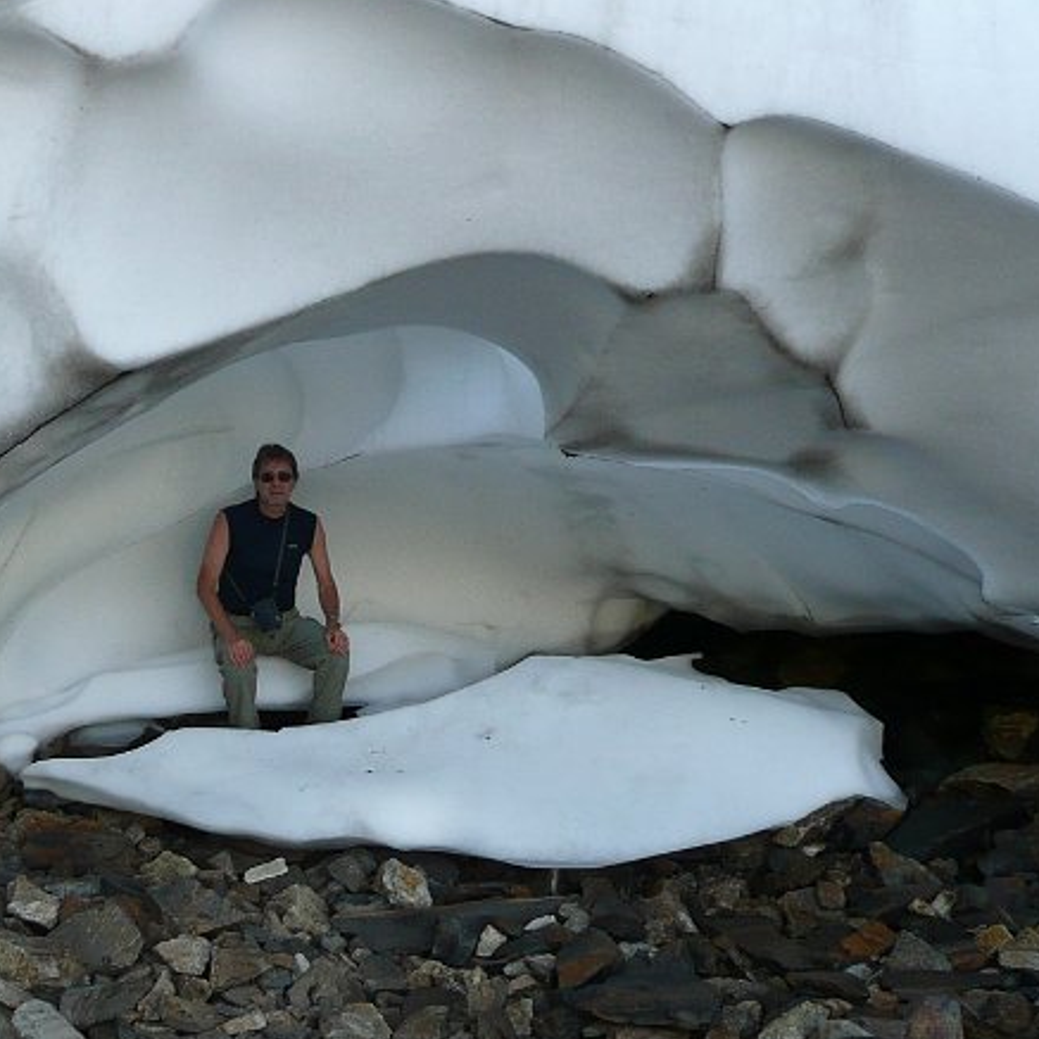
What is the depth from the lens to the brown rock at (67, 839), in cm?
340.6
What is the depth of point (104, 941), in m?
3.113
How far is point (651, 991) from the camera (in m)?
3.021
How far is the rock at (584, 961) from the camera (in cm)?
312.1
